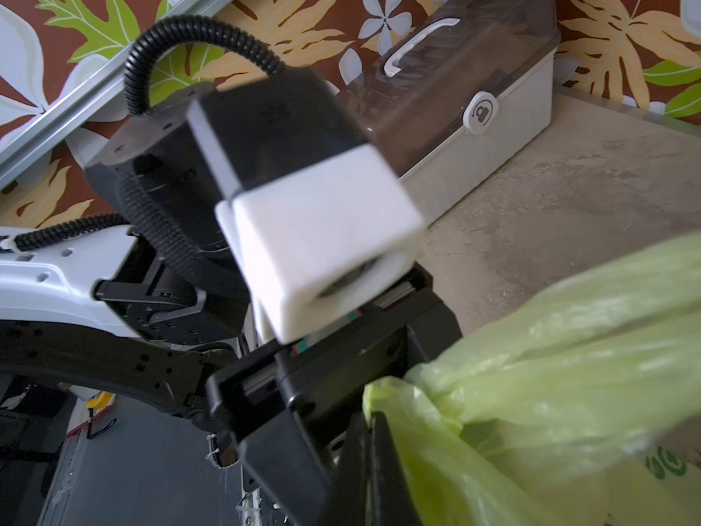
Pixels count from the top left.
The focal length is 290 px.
Between pixel (310, 26) and pixel (169, 298), the lens is nearest to pixel (169, 298).
The distance from the camera to pixel (37, 201) is 19.3in.
The vector from pixel (310, 26) to pixel (691, 139) has a length of 22.7in.
The distance from the camera to pixel (207, 148) is 2.4in.
